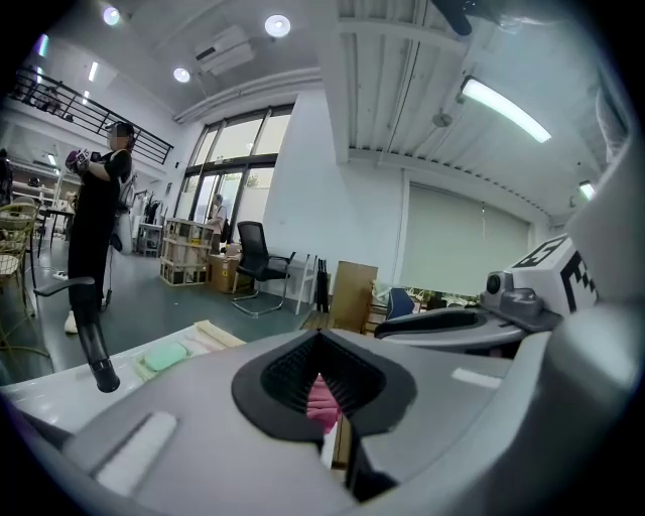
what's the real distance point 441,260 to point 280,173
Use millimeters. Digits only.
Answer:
3196
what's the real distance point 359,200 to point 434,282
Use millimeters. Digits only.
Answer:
1872
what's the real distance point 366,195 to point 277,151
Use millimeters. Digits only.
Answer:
2173
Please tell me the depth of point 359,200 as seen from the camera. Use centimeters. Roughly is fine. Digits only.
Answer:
229
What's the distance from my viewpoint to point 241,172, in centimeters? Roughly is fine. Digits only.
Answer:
308
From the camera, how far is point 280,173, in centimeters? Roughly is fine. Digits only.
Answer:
253
